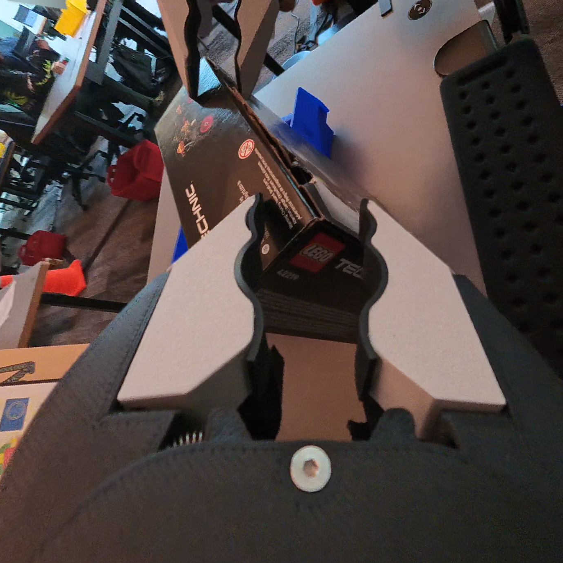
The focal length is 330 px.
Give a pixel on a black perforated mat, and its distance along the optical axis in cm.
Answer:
(538,229), 26.7 cm

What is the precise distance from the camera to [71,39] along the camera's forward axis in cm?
239.8

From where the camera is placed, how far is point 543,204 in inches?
10.46

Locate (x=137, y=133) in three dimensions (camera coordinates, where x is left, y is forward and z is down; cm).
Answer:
(134.9, 310.6, -142.5)

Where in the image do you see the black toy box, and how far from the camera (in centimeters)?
(226,169), 18.4 centimeters

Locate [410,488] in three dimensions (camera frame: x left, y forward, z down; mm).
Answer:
(-19, 50, 29)

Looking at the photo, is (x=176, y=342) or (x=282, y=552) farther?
(x=176, y=342)

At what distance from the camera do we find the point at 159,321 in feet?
0.274

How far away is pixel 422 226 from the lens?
36.1 centimetres

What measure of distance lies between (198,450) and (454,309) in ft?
0.205

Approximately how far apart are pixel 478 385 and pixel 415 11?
0.565 meters

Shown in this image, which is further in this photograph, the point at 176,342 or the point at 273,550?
the point at 176,342

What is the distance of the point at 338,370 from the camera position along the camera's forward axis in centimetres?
40.6

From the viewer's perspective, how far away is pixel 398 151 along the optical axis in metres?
0.398

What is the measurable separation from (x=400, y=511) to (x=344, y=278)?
126 mm

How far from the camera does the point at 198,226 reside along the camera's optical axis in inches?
7.60

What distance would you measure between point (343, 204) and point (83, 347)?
1.316 ft

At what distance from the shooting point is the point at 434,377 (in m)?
0.066

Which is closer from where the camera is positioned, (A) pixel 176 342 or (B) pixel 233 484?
(B) pixel 233 484
